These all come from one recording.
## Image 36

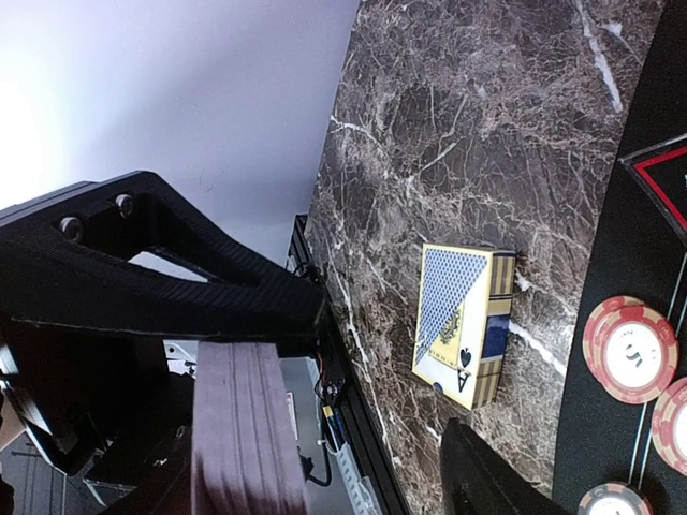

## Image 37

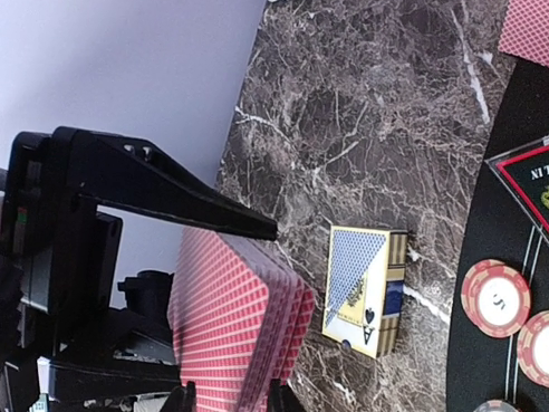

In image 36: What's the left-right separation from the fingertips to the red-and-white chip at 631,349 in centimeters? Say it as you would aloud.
twelve centimetres to the right
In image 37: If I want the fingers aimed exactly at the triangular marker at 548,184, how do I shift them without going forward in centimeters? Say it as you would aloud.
sixteen centimetres to the right and three centimetres up
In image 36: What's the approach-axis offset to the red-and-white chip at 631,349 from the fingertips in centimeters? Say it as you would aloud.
two centimetres
